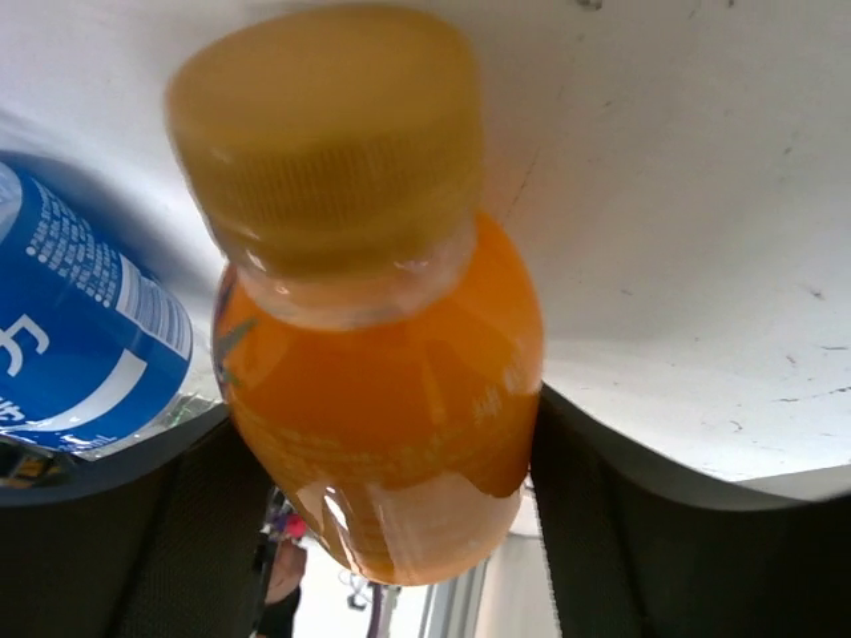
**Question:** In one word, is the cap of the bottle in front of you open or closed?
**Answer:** Closed

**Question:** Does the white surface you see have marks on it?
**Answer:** Yes, dark scuffs and specks.

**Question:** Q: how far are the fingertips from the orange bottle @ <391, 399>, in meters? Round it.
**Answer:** 0.06 m.

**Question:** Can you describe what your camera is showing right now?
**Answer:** A small bottle of orange liquid with a yellow-orange cap is between my dark gripper fingers, above a scuffed white surface with a blue-labelled item to the left.

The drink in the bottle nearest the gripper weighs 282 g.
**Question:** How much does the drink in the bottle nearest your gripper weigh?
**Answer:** The drink weighs 282 g.

